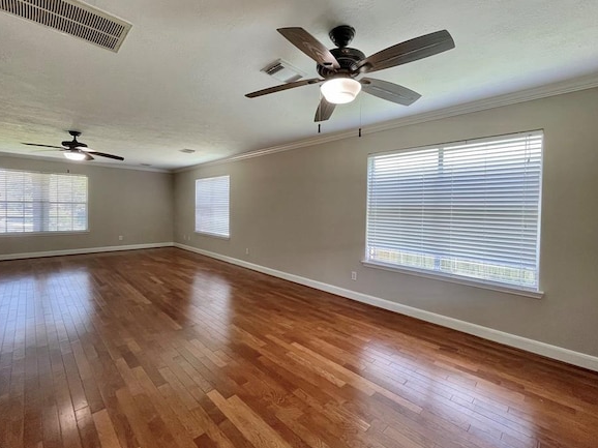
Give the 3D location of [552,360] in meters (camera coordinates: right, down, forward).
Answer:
(2.35, 1.26, 2.56)

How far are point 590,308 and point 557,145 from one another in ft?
4.90

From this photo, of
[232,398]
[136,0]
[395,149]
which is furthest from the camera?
[395,149]

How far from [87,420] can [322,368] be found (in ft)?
5.44

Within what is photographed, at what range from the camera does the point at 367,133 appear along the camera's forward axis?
378 centimetres

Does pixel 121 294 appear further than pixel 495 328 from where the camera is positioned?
Yes

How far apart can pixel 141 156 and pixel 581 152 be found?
7.30m

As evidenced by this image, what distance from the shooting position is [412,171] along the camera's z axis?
3429mm

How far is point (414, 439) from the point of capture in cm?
165

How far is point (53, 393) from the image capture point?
6.30ft

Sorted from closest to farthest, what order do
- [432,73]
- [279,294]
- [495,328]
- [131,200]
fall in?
[432,73] → [495,328] → [279,294] → [131,200]

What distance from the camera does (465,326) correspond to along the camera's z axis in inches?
121

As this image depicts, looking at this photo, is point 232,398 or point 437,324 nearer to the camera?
point 232,398

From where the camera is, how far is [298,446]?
5.16 ft

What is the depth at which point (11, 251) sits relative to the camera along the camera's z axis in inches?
241

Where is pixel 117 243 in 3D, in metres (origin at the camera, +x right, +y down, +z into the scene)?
(-5.28, 0.55, 7.61)

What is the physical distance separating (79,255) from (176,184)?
3.20m

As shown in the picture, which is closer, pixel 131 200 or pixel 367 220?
pixel 367 220

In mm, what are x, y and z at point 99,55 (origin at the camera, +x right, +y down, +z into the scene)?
(-1527, -1298, 1953)

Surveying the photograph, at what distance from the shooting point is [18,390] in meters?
1.94

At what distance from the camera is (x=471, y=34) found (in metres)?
1.77

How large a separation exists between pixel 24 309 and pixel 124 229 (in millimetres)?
4729

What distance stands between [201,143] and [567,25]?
4.65 m
